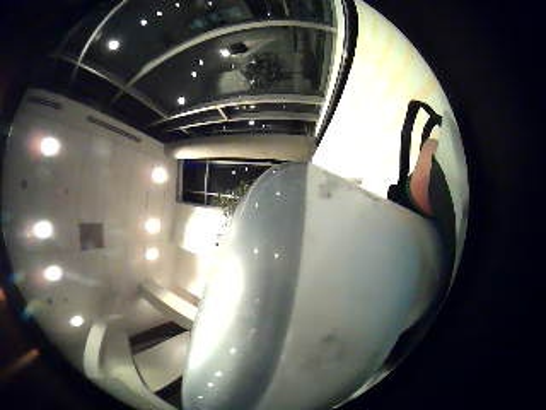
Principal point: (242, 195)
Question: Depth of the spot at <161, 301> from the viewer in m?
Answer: It's about 2.46 meters away.

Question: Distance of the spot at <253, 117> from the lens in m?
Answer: About 2.37 meters from the camera.

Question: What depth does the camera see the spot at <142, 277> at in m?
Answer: It's about 2.82 meters away.

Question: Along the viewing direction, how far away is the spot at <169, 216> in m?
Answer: Looks like 3.89 meters.

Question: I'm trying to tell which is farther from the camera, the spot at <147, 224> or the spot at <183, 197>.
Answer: Probably the spot at <183, 197>.

